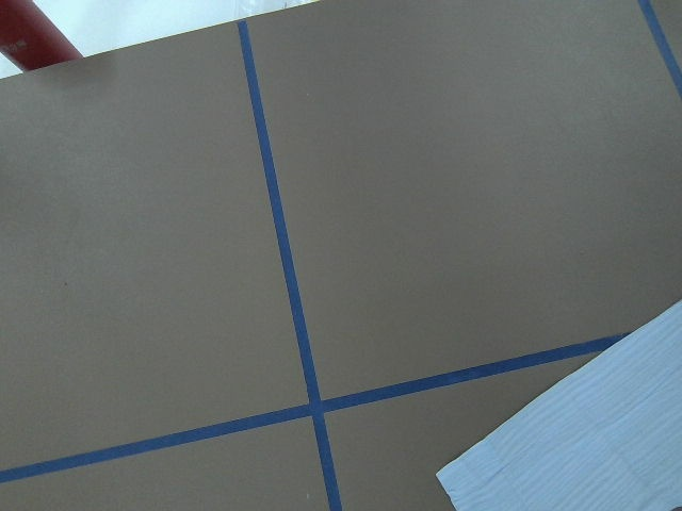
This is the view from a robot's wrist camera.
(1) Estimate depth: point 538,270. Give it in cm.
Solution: 43.7 cm
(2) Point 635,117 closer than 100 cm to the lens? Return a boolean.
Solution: true
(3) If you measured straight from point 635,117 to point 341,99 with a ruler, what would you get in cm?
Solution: 27.8 cm
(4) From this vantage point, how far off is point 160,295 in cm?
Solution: 45.7 cm
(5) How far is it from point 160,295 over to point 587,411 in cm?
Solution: 38.4 cm
